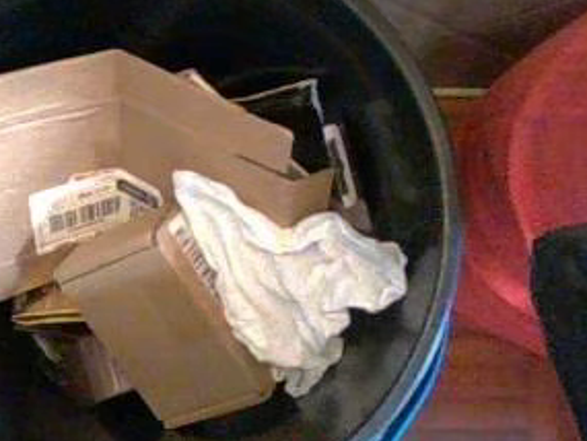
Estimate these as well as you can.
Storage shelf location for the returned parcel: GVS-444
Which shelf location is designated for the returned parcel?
Shelf location GVS-444

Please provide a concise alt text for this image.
A view into a round black bin holding cardboard packaging and a crumpled white piece of material.

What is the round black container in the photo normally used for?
It is normally used for holding discarded items and waste.

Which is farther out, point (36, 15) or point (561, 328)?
point (36, 15)

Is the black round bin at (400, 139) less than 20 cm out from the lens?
nope

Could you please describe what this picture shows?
The picture shows brown cardboard and a crumpled white item inside a dark round bin, with a red object beside it on the right.

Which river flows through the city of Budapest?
The Danube flows through Budapest.

